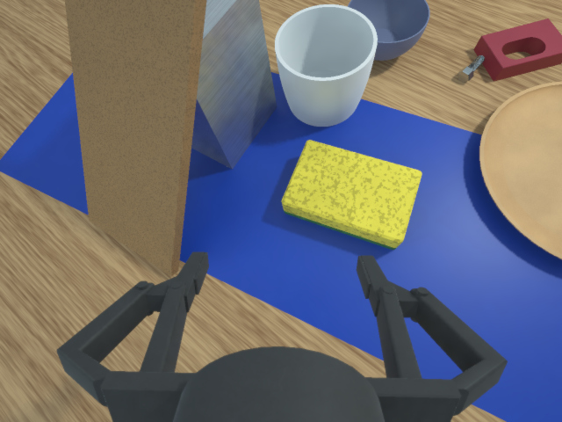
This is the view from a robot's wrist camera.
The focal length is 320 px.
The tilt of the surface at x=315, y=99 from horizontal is 87°.
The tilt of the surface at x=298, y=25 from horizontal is 89°.
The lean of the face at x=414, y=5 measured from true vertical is 9°.
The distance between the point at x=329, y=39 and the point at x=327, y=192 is 16 centimetres.
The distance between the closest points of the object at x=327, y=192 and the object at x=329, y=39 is 3 centimetres.
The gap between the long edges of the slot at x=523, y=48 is 2 centimetres.
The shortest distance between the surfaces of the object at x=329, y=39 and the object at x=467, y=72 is 10 centimetres.
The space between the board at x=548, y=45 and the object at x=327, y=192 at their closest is 15 centimetres.
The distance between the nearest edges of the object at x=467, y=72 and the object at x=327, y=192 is 13 centimetres.
